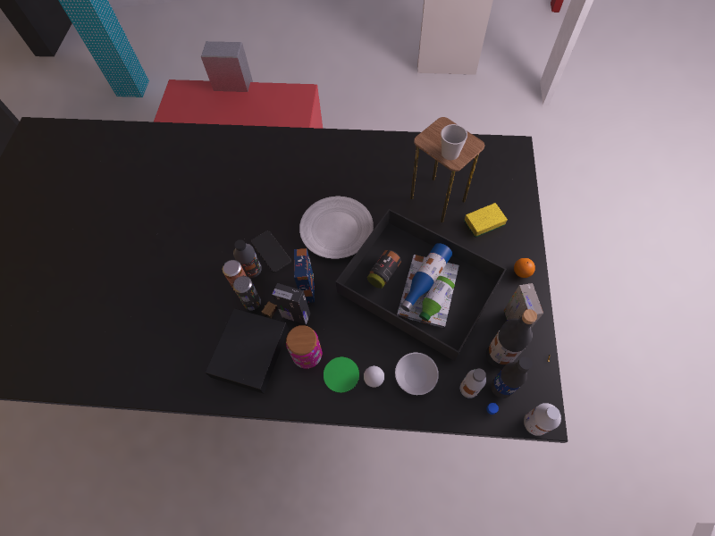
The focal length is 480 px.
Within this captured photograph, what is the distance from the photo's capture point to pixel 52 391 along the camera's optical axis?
134.2cm

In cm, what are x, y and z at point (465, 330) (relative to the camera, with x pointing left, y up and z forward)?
(-31.2, -18.0, 138.8)

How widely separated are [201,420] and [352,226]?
1.114 m

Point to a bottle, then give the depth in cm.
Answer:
(427, 274), 138.8 cm

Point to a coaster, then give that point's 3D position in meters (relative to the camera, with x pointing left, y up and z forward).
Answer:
[340, 374], at (0.046, -0.298, 1.337)

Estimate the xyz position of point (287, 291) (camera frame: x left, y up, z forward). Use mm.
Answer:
(188, -63, 1283)

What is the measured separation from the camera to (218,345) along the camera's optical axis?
52.59 inches

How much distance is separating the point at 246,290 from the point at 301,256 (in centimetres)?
18.0

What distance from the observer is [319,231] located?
1.557 meters

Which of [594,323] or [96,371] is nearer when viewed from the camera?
[96,371]

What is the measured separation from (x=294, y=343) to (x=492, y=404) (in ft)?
1.802

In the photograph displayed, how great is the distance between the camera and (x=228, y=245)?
1.548 meters

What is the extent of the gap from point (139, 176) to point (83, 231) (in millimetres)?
267

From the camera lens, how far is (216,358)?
4.324 ft

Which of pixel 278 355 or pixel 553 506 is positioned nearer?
pixel 278 355

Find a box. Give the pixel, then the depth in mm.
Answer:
[291, 303], 1289 mm

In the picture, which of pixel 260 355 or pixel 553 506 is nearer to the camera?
pixel 260 355

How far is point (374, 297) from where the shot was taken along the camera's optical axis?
1.444 meters

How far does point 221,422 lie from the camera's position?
2.023 m

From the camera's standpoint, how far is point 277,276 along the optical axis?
1490 millimetres
